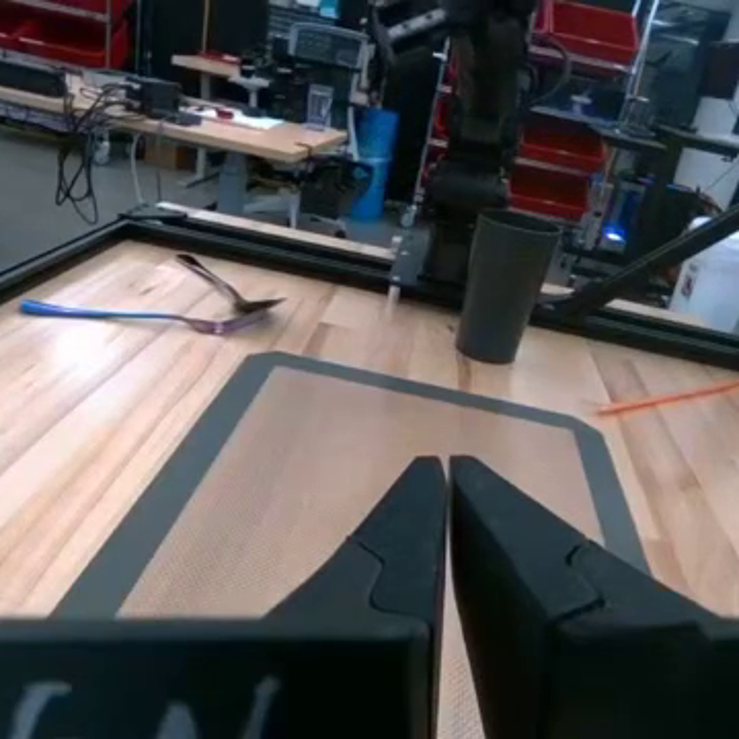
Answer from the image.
Which side of the dark cup do I nudge, right or left, so it ends up closer to the middle of the image?
Right.
Would someone who claims the dark cup lies left of the image centre be mistaken?
Yes.
